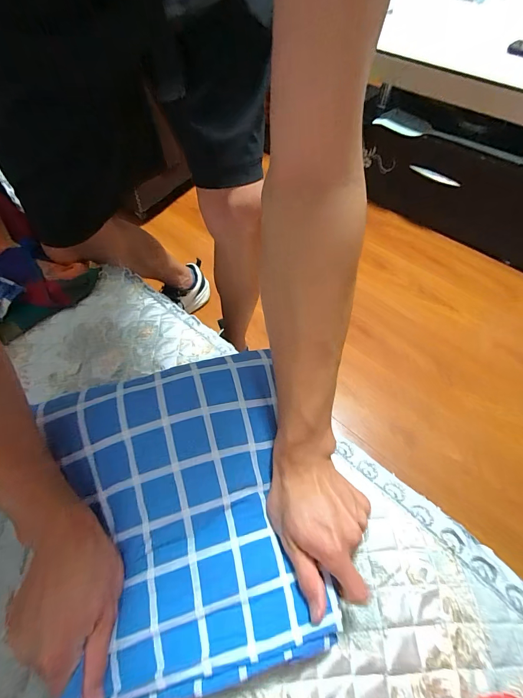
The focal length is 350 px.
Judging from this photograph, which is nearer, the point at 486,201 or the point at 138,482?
the point at 138,482

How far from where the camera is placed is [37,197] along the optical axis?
47.8cm

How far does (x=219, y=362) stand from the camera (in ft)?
1.12

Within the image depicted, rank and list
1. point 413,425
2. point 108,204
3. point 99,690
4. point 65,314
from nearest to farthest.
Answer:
point 99,690, point 65,314, point 108,204, point 413,425

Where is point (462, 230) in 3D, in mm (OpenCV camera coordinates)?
(647, -377, 1147)

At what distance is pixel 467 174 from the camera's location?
3.613 feet

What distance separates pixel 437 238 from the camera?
114.9 centimetres

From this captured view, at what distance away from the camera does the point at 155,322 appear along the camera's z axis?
0.48 meters

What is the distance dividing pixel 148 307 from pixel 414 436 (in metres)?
0.63

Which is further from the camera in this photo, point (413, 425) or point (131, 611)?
point (413, 425)

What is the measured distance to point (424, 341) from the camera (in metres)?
0.98

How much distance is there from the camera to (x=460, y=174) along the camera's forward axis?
111.6cm

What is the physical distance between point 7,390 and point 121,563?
16.9 cm

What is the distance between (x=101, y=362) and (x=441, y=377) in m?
0.81

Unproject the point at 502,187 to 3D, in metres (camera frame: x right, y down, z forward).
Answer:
(0.698, -0.467, 1.042)

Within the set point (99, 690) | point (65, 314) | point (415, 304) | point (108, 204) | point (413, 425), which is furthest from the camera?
point (415, 304)

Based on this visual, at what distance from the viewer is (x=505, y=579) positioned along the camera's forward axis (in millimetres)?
332

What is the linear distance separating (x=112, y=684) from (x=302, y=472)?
214 mm

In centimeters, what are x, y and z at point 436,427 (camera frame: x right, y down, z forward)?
(40.1, 18.2, 79.8)

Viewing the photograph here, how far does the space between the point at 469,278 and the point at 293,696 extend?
1.15 meters

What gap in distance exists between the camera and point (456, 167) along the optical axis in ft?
3.67

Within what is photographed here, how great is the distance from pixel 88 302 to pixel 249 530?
38.1 cm

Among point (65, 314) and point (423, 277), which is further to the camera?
point (423, 277)
